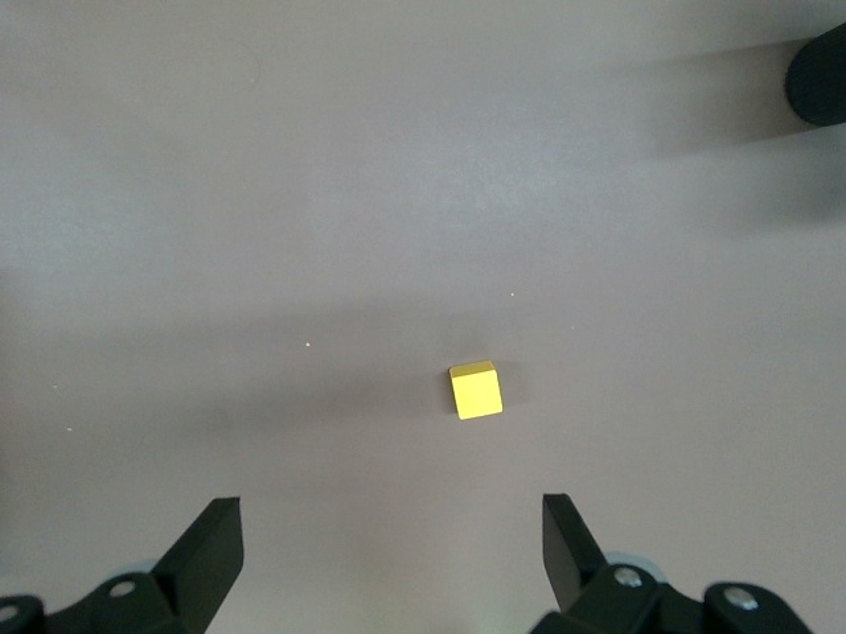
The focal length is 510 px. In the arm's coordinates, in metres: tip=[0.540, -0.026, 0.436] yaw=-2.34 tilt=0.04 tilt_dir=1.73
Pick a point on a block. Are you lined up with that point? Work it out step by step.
Block: pixel (476, 391)
Spot straight below the gripper: (422, 314)
Gap right in the picture ≈ 0.059 m
Gap up in the picture ≈ -0.079 m
Picture right, in the arm's axes = (cos(yaw), sin(yaw)) = (cos(-2.34), sin(-2.34)) = (-0.696, -0.718)
Picture up, in the arm's axes = (-sin(yaw), cos(yaw)) = (0.718, -0.696)
Move = gap right × picture right + gap up × picture up = 0.059 × (-0.696, -0.718) + (-0.079) × (0.718, -0.696) = (-0.098, 0.013) m
Goal = tip + move = (0.540, -0.026) + (-0.098, 0.013) = (0.442, -0.013) m
Distance to move = √((-0.098)² + 0.013²) = 0.099 m
Lined up (within 0.02 m)? 0.099 ≥ 0.02, so no
